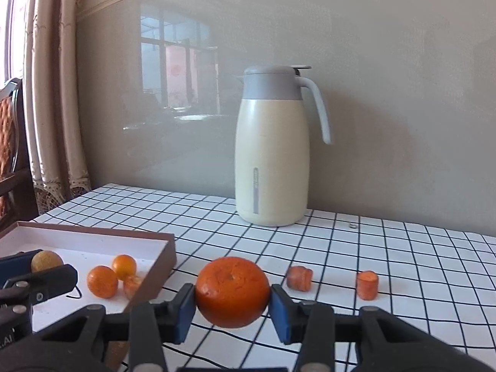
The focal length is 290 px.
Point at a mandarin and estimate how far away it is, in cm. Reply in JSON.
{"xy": [232, 292], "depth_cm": 12.8}
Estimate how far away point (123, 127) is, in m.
0.711
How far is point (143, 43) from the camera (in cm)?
59.3
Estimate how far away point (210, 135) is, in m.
0.620
